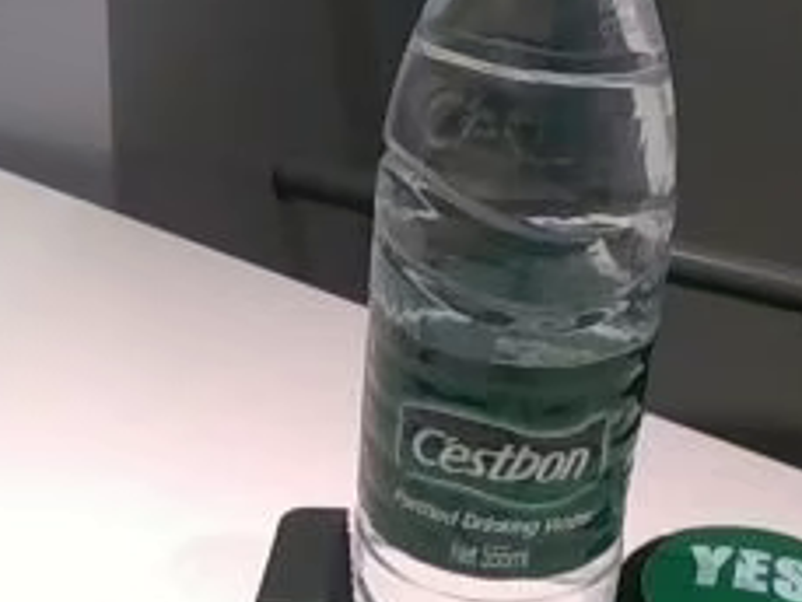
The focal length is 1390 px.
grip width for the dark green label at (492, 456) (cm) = 5.4
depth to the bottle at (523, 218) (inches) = 10.0
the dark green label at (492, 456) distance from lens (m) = 0.276
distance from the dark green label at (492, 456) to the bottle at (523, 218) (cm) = 5.1
